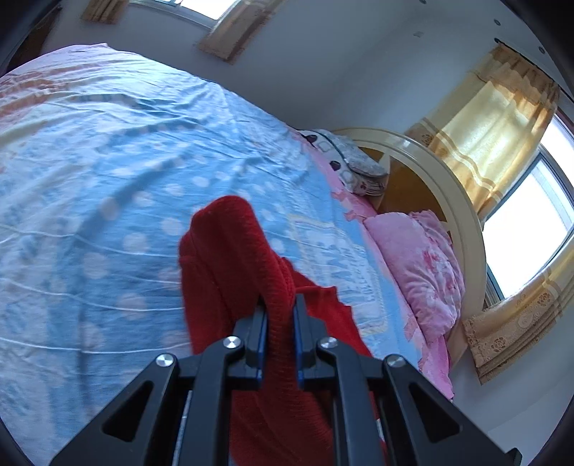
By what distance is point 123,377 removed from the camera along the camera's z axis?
120 mm

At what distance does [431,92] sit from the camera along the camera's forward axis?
39.47 inches

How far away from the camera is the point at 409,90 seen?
1.150m

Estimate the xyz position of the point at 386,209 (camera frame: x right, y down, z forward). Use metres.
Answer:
(0.647, -0.213, 1.214)

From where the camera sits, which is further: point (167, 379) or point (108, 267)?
point (108, 267)

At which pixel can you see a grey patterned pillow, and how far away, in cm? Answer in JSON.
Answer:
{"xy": [351, 161], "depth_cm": 113.3}

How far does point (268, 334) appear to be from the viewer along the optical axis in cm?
10.0

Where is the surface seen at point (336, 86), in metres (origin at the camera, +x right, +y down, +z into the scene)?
(0.553, -1.562, 1.711)

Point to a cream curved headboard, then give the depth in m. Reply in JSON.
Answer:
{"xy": [462, 215], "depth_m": 0.862}

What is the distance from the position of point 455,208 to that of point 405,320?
0.778 meters

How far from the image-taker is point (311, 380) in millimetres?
64

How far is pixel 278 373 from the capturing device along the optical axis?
0.300 feet

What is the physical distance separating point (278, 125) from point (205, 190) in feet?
2.914

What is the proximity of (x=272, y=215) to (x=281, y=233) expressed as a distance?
43mm

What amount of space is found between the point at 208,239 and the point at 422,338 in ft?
2.456

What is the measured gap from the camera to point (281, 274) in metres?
0.119

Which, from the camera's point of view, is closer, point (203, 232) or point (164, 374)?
point (164, 374)

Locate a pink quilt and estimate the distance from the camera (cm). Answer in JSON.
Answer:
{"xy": [423, 272], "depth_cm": 70.3}

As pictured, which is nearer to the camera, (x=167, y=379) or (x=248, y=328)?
(x=167, y=379)

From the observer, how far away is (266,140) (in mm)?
718
